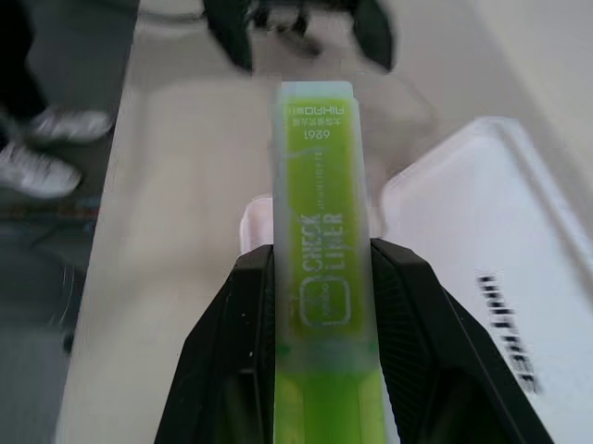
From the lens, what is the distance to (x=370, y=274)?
0.288 ft

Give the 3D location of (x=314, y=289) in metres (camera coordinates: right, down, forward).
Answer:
(0.006, 0.016, 0.086)

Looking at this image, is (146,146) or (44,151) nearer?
(146,146)

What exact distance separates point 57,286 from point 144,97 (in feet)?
0.794

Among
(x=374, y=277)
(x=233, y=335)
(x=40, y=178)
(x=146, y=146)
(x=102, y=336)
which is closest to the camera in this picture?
(x=233, y=335)

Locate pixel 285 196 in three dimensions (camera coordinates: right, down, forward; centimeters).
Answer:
(-0.1, -0.7, 9.5)

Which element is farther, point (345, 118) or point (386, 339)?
point (345, 118)

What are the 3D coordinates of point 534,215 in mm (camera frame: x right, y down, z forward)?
(113, -3, 168)

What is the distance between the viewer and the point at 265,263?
0.271ft

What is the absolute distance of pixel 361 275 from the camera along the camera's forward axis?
87 mm

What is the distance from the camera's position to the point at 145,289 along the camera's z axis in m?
0.203

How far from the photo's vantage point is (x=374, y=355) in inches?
3.22

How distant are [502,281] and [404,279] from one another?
0.401 feet

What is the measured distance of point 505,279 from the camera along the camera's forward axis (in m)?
0.167

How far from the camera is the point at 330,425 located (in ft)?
0.261

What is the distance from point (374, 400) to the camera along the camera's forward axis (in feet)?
0.263

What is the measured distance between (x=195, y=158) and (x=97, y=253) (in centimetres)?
8.4

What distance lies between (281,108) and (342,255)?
47mm

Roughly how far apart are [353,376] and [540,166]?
157mm

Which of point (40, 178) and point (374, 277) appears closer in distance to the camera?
point (374, 277)

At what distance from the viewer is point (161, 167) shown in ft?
0.776

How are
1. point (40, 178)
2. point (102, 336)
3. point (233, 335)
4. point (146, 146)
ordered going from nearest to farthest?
point (233, 335)
point (102, 336)
point (146, 146)
point (40, 178)

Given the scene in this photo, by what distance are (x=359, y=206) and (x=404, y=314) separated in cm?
3.3
